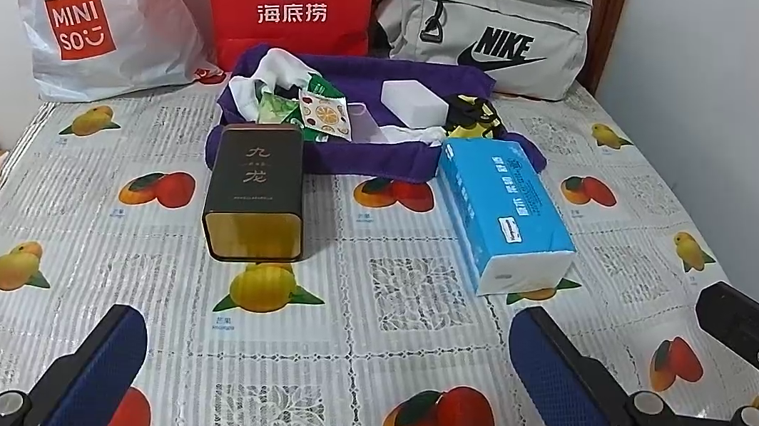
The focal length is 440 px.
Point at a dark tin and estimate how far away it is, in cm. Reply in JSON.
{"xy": [255, 193], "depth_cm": 35.0}
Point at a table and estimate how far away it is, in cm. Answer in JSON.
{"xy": [264, 375], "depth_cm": 29.6}
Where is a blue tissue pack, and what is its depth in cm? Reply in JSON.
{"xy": [506, 211], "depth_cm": 35.6}
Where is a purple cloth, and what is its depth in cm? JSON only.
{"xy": [369, 157], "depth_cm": 45.4}
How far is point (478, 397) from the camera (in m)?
0.29
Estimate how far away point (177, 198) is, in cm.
42.7
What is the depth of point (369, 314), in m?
0.34
